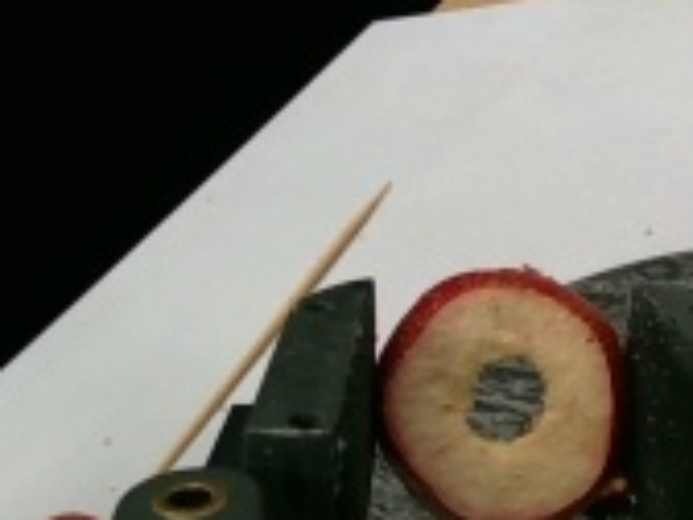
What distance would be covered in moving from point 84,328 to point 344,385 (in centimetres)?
44.7

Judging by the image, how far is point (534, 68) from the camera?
1.437 feet

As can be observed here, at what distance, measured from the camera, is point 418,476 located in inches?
4.04

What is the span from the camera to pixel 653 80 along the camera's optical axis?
0.36m

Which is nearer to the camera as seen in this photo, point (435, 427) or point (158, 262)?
point (435, 427)

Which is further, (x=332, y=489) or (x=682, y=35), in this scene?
(x=682, y=35)

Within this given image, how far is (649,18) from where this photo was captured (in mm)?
409

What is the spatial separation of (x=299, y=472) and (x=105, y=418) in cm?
35.1

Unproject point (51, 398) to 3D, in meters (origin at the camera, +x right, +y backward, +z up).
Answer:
(-0.146, -0.459, -0.070)

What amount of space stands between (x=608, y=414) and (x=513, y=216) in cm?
24.9

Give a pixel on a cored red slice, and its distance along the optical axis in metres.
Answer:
(468, 456), 0.101 metres

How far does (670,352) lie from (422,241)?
27.9 cm

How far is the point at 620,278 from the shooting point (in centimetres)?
24.2

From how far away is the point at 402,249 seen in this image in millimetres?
372

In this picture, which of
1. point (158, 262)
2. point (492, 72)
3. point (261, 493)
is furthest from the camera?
point (158, 262)

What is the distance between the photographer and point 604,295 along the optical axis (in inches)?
9.49

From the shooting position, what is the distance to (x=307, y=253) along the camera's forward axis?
0.42m

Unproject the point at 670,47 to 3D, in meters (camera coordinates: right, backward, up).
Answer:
(0.138, -0.376, 0.091)
